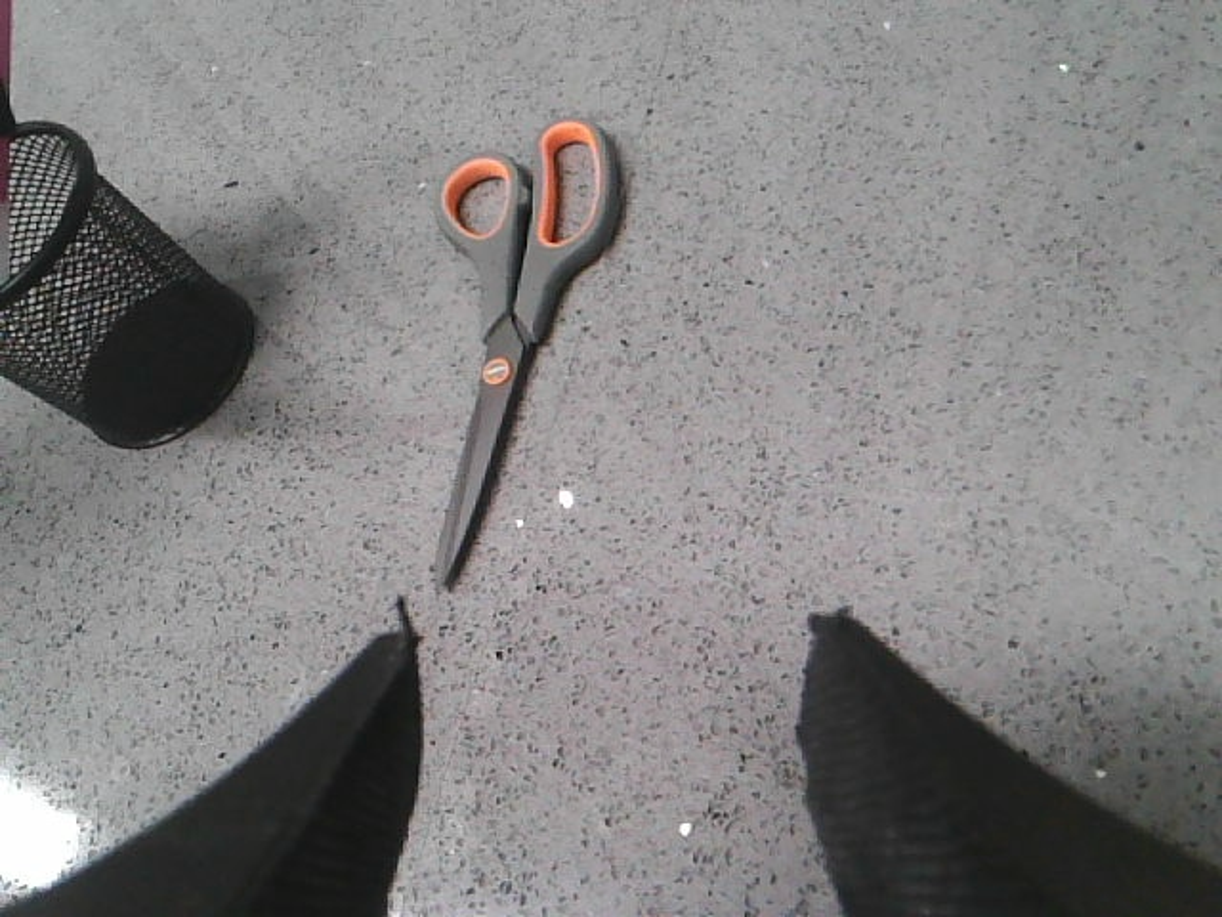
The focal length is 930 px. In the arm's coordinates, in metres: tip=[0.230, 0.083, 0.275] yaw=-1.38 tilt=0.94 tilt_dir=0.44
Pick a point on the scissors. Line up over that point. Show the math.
Scissors: at (524, 258)
Going straight down, the gripper lands at: (822, 849)
Error right in the image: about -0.080 m
Error up in the image: about 0.210 m
Image right, in the arm's axes = (cos(yaw), sin(yaw)) = (cos(-1.38), sin(-1.38)) = (0.190, -0.982)
Image up, in the arm's axes = (-sin(yaw), cos(yaw)) = (0.982, 0.190)
Move = error right * image right + error up * image up = -0.080 * (0.190, -0.982) + 0.210 * (0.982, 0.190) = (0.191, 0.118) m
Goal = tip + move = (0.230, 0.083) + (0.191, 0.118) = (0.421, 0.201) m
Length of the move = sqrt(0.191^2 + 0.118^2) = 0.225 m
Lined up already (within 0.02 m)? 0.225 >= 0.02, so no
